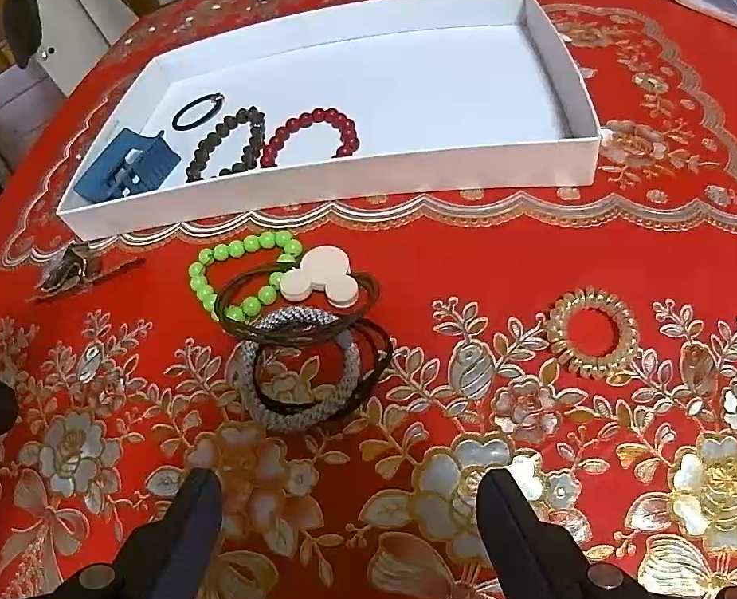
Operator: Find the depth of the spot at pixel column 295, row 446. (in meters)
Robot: 0.195 m.
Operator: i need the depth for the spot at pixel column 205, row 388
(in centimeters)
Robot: 22.0 cm.
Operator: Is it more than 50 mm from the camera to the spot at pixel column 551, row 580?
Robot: Yes.
